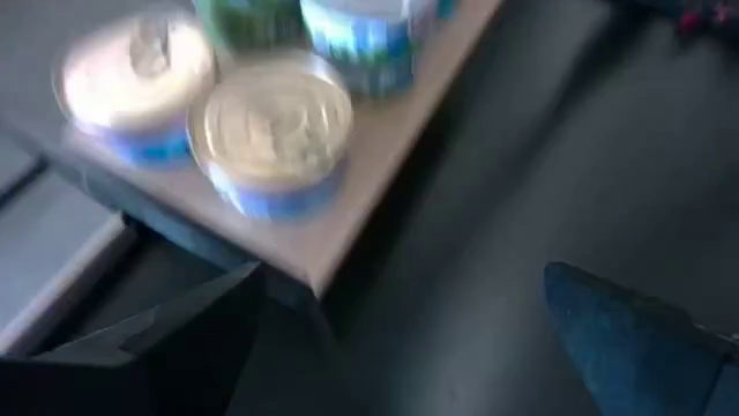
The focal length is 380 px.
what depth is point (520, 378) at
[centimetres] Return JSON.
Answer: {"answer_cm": 32.9}
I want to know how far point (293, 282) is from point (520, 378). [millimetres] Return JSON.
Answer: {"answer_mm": 233}
